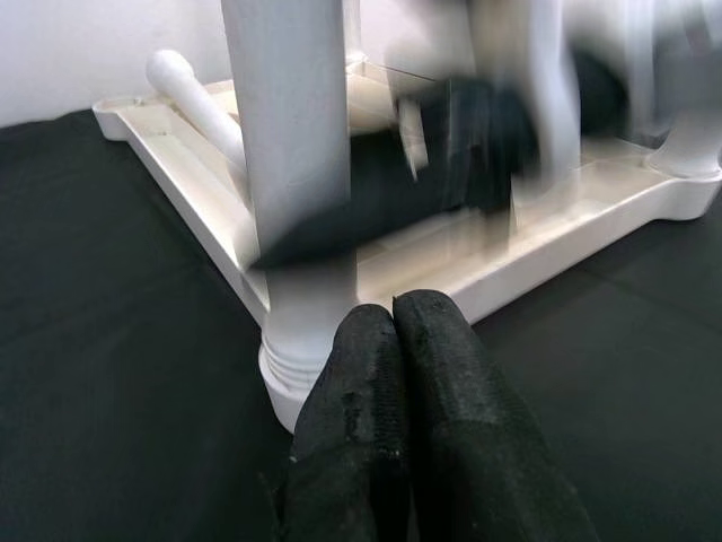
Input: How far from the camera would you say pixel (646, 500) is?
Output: 7.4 inches
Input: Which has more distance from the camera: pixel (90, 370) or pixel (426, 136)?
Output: Pixel (90, 370)
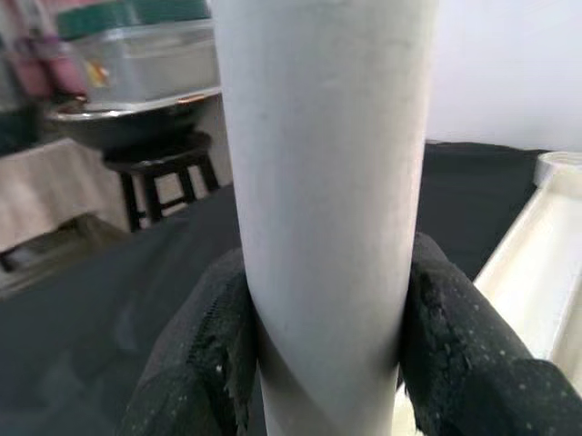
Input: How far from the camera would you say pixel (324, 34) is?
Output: 2.0 inches
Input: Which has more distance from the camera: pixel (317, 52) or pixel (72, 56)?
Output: Pixel (72, 56)
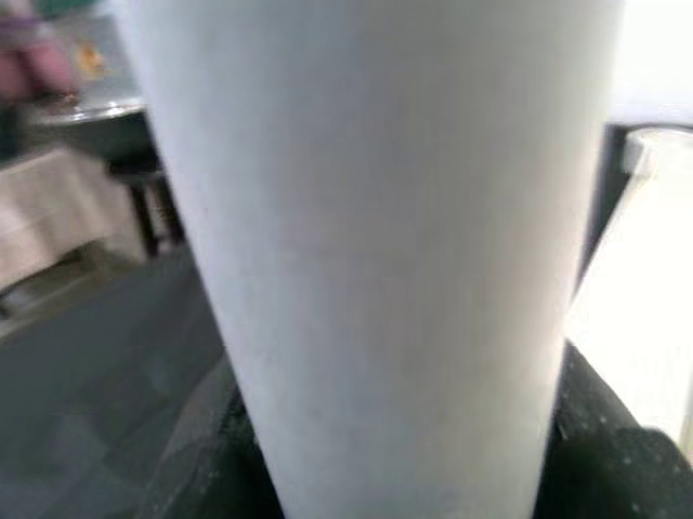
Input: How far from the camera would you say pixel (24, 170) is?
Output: 34.5 inches
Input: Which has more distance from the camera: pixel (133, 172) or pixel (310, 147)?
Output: Pixel (133, 172)
